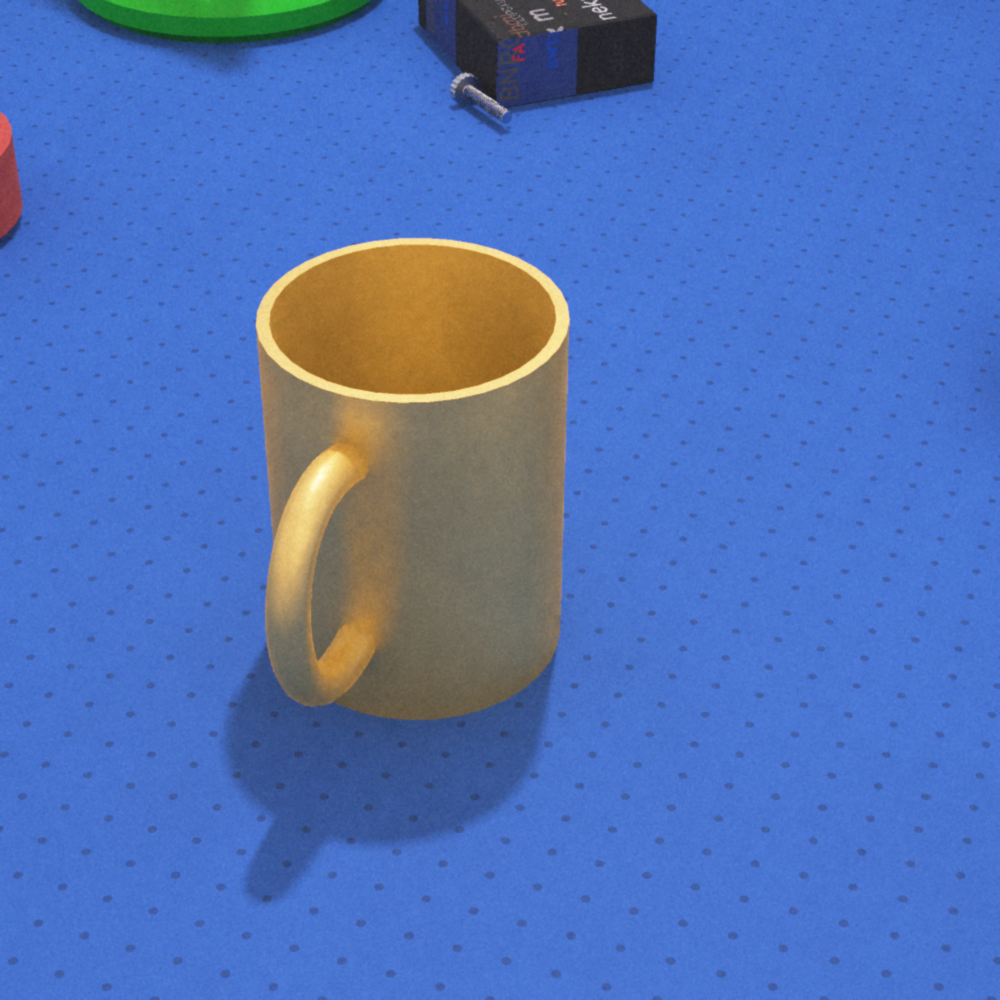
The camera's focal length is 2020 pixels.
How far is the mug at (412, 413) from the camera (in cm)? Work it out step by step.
True span: about 11.7 cm
Edges: (412, 238), (412, 719)
Span in the image = 719 - 238 = 481 px
Distance from the camera = focal length * true span / span in the image = 2020 * 11.7 / 481 = 49.1 cm
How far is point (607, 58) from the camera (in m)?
0.771
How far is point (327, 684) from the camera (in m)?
0.459
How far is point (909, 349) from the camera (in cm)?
63.1
